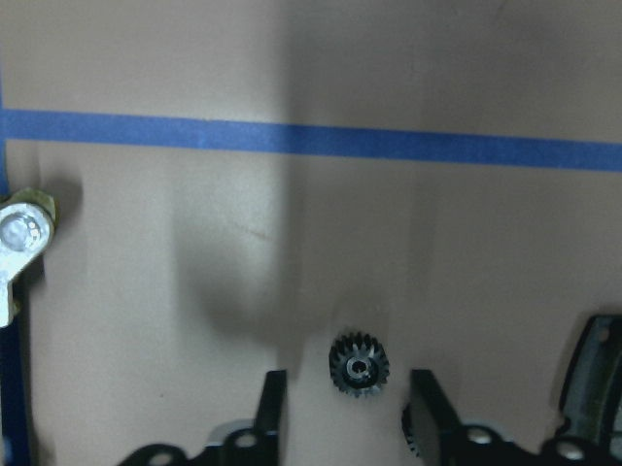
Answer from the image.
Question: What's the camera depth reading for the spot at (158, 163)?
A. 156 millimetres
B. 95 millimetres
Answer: A

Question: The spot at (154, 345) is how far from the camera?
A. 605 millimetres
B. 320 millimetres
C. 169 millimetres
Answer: C

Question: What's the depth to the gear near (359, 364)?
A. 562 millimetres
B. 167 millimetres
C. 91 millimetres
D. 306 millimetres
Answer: B

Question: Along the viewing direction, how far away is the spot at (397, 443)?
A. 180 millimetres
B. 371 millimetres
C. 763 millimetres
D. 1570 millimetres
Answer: A

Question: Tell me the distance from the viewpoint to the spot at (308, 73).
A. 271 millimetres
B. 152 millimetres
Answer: B

